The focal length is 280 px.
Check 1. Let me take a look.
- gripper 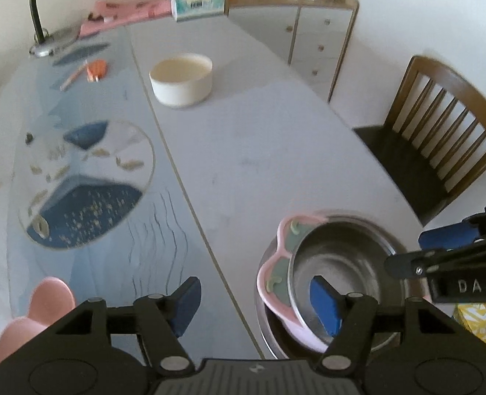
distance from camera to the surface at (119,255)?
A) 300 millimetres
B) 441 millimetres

A

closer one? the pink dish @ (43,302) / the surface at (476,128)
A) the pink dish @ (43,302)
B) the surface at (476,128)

A

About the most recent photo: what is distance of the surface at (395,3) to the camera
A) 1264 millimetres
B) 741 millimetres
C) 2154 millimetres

B

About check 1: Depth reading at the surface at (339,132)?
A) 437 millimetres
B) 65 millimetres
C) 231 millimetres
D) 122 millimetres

A

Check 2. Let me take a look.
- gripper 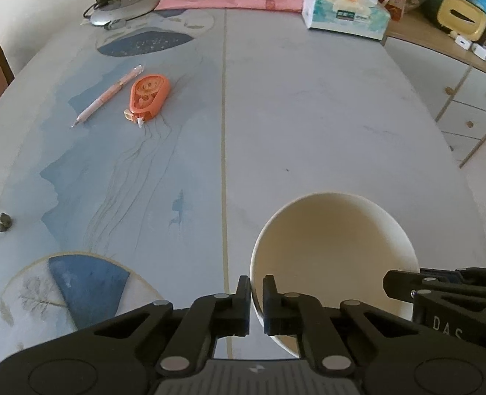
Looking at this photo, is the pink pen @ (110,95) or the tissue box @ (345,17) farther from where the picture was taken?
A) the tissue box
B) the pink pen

A

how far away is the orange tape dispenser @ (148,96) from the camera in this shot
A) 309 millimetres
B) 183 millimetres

A

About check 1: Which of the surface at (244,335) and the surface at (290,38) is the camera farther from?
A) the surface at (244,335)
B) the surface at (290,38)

B

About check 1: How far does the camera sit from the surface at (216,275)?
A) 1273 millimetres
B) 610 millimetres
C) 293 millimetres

C

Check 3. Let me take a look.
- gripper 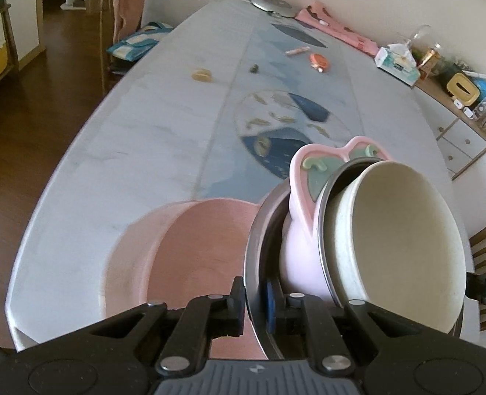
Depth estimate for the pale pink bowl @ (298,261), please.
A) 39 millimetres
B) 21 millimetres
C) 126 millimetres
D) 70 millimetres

C

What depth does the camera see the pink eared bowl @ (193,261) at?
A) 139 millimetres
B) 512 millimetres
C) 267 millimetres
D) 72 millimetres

C

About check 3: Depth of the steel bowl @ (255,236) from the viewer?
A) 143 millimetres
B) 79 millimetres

A

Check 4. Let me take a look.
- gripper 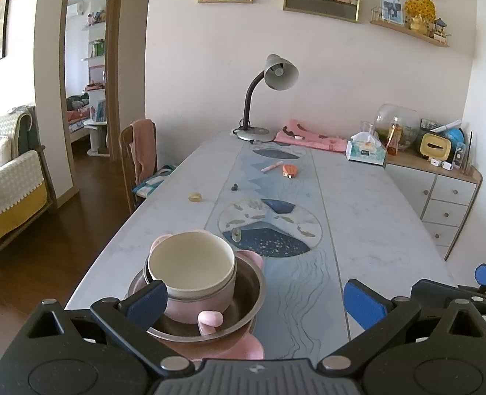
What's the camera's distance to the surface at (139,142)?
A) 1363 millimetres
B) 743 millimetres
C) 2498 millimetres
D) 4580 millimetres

A

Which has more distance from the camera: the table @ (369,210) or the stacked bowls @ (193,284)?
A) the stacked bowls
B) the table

B

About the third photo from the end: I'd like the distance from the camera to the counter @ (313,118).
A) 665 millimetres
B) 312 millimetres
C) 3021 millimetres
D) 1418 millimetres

B

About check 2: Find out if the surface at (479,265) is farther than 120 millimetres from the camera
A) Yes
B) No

A

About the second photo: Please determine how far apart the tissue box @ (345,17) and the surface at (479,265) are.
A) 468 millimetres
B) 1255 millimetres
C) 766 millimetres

A

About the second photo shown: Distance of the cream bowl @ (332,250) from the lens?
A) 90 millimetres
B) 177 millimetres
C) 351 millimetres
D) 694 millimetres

B

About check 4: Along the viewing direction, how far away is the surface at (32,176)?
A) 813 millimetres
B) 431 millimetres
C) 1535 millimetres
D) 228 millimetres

C

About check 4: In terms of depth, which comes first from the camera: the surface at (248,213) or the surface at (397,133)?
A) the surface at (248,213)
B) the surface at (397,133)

A

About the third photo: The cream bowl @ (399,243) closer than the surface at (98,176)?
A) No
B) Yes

B

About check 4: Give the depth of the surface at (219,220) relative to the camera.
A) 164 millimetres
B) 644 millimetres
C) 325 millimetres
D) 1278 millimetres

B

